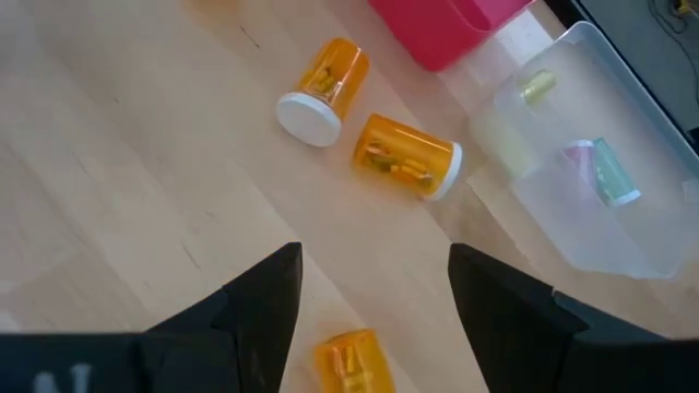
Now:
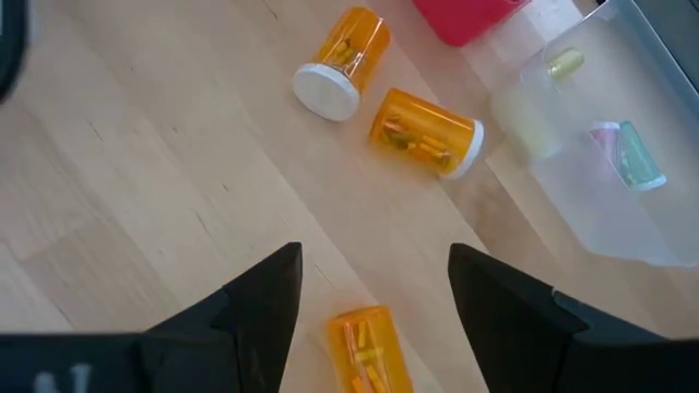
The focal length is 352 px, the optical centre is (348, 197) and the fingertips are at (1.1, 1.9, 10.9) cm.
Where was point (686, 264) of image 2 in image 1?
[664, 276]
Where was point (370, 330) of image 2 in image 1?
[358, 354]
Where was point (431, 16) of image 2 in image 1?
[409, 44]
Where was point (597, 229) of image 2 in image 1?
[581, 245]
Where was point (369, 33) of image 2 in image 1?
[349, 62]
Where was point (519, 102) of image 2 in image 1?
[497, 123]
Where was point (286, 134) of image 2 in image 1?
[270, 161]
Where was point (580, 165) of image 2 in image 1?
[558, 182]
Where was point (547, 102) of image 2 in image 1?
[523, 122]
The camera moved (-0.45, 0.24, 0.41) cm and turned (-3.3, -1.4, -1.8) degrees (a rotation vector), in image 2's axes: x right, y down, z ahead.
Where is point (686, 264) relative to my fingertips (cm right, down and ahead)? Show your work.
Same point in image 1: (664, 276)
Lens distortion: small
Corrected for the turn = (664, 276) rotated by (3.3, 1.4, 1.8) degrees = (674, 267)
Shift in x = 674 - 686 = -12 px
Pixels from centre = 674 - 348 = 326 px
Depth = (focal length × move right - pixels from centre × move ahead) / shift = (352 × (-0.45) - 326 × 0.41) / (-12) = (-158.4 - 133.66) / (-12) = -292.06 / (-12) = 24.3 cm
Right of the camera ≈ 23.7 cm
Down from the camera ≈ 4.7 cm
From the fingertips = (right, down, depth) - fingertips = (23.7, 4.7, 24.3) - (1.1, 1.9, 10.9) = (22.6, 2.8, 13.4) cm
Between the fingers? no
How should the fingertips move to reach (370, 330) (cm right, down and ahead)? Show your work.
Same point in image 1: (358, 354)
Lens distortion: small
Corrected for the turn = (358, 354) rotated by (3.3, 1.4, 1.8) degrees = (362, 331)
Shift in x = 362 - 370 = -8 px, too small to triangulate
Estimated depth ≈ 21.7 cm
Right of the camera = (x - centre x) × depth / focal length = (370 - 348) × 21.7 / 352 = 1.4 cm
Down from the camera = (y - centre y) × depth / focal length = (330 - 197) × 21.7 / 352 = 8.2 cm
From the fingertips = (right, down, depth) - fingertips = (1.4, 8.2, 21.7) - (1.1, 1.9, 10.9) = (0.3, 6.3, 10.8) cm
Between the fingers? no
